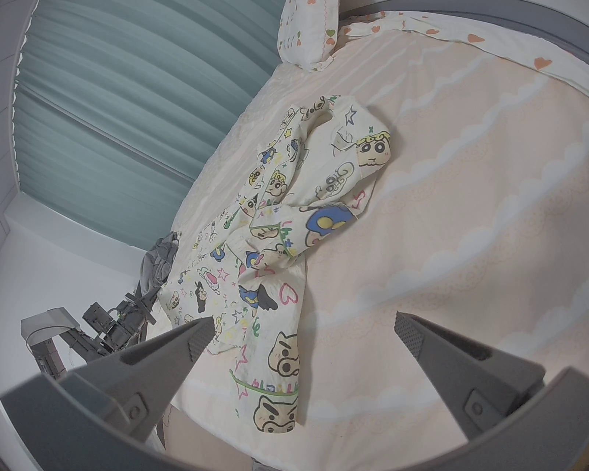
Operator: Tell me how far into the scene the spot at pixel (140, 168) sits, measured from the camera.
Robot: 146.8 centimeters
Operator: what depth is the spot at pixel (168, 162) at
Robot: 150.1 centimeters
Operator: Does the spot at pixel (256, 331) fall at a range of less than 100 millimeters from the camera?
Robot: nope
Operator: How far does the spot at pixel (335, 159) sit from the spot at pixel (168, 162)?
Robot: 188.2 centimeters
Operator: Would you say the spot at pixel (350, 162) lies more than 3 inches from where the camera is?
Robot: yep
